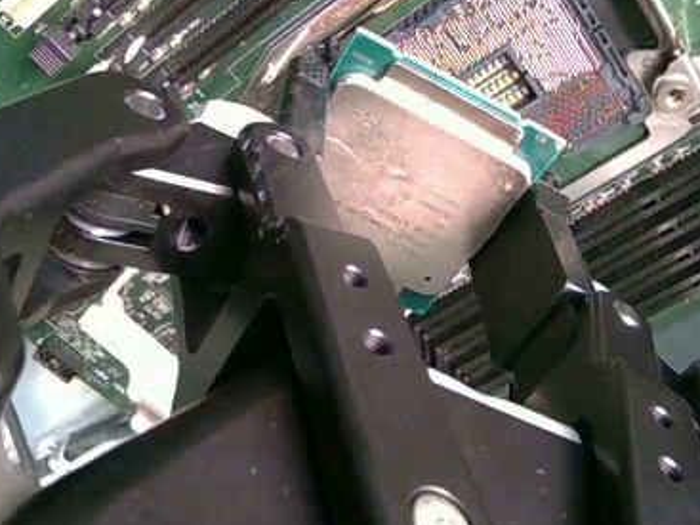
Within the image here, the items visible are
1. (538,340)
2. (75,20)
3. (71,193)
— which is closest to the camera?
(71,193)

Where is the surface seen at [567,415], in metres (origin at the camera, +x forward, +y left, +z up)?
(0.104, -0.030, -0.021)

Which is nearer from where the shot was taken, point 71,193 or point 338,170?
point 71,193

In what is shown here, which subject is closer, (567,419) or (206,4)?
(567,419)

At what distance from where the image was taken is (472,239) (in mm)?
149

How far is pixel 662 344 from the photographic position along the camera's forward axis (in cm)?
21.0

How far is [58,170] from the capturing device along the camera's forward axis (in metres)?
0.086

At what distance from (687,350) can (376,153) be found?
0.382ft

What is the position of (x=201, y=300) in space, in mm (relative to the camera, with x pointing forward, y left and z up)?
(118, 23, -6)

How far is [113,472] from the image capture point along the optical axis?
64 millimetres

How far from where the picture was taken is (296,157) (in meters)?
0.114

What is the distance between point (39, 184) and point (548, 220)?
0.289ft

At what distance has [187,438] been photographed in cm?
7.0

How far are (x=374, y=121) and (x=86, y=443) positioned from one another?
0.598 feet

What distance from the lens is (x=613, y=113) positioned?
0.561ft

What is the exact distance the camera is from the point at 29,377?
0.246 meters

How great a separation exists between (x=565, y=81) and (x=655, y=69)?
20 mm
